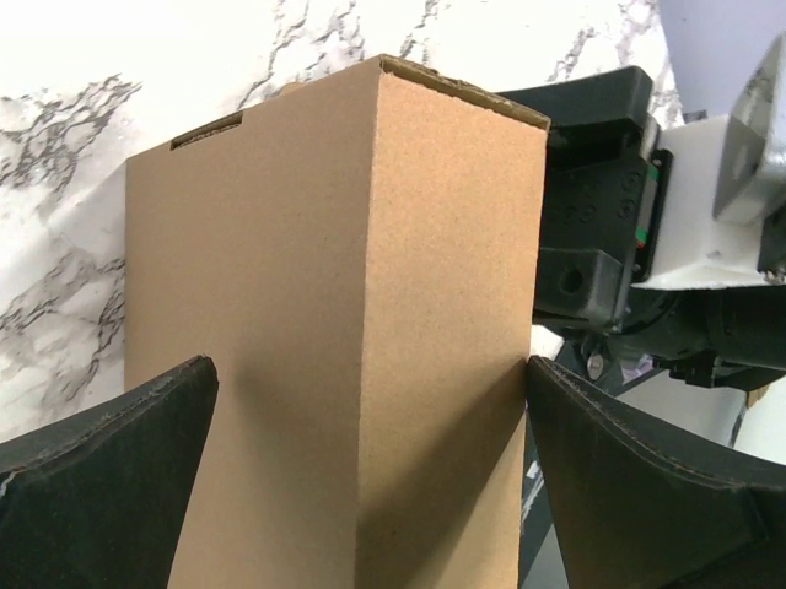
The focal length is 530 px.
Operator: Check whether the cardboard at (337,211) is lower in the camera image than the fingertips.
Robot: no
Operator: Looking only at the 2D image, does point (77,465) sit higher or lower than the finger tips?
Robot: lower
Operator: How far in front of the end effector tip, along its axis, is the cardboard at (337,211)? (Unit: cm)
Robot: about 0.5 cm
